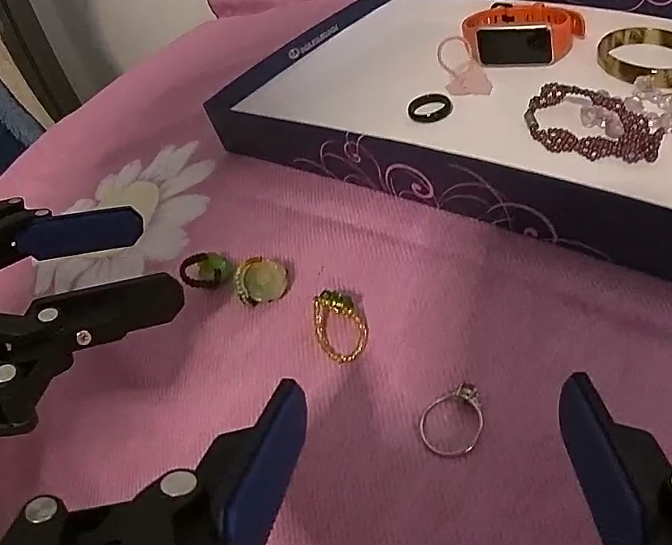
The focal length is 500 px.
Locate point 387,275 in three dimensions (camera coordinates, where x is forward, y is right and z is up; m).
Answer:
(0.178, 0.019, -0.001)

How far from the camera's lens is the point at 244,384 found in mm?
167

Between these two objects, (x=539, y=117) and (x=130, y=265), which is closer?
(x=539, y=117)

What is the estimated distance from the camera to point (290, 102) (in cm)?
29.2

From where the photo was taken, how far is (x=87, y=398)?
0.618 ft

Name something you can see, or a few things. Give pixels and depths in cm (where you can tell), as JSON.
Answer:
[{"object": "gold chain ring", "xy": [338, 324]}, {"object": "silver ring", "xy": [450, 423]}, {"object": "black band", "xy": [204, 270]}, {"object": "dark blue box tray", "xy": [507, 197], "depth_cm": 15.9}, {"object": "green-and-gold ring", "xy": [263, 280]}]

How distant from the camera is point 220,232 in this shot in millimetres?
231

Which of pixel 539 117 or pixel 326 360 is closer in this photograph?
pixel 326 360

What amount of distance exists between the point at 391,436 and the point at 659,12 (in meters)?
0.271

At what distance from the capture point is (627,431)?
78mm

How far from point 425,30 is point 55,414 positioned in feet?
1.042

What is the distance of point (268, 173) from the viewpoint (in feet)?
0.823

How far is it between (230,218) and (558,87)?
0.167 m

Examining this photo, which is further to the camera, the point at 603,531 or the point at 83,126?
the point at 83,126

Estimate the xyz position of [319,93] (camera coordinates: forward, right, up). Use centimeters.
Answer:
(29.2, -1.3, 10.9)

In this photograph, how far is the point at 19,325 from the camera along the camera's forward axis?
12.8cm

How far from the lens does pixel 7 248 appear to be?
0.600 feet

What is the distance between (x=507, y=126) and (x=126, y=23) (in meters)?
0.973
